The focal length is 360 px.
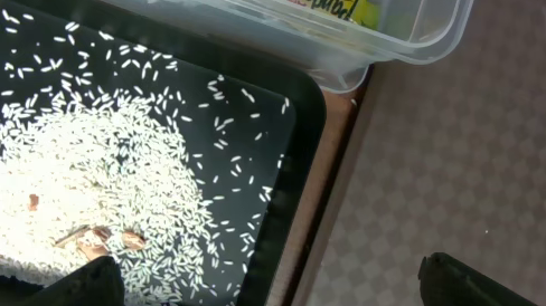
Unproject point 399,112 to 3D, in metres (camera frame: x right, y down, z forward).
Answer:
(0.092, -0.030, 0.262)

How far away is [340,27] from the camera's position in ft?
0.500

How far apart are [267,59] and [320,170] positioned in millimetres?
85

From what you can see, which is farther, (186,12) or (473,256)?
(473,256)

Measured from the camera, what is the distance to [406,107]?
263mm

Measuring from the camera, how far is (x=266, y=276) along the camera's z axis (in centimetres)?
23.9

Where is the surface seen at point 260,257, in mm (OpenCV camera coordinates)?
(-9, 71, 247)

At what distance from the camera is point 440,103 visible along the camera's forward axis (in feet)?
0.875

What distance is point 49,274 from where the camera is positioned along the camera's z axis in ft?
0.757

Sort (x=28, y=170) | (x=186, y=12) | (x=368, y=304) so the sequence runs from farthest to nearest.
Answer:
(x=368, y=304) → (x=28, y=170) → (x=186, y=12)

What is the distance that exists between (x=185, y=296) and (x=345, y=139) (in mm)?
154

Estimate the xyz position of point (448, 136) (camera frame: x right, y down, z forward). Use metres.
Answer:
(0.129, -0.012, 0.268)

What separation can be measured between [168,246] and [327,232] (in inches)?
4.28

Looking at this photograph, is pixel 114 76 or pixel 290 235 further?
pixel 290 235

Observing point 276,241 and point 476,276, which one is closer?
point 476,276

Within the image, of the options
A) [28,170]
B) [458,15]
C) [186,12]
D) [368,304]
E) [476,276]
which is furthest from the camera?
[368,304]

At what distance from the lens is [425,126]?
26.5cm

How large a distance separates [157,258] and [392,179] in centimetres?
17.2

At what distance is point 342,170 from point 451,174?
0.084 metres

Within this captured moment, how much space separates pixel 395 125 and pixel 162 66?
16.7cm

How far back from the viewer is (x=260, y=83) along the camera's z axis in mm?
244

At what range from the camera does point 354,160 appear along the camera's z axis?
25.8 centimetres

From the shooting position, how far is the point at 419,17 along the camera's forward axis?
18.7cm
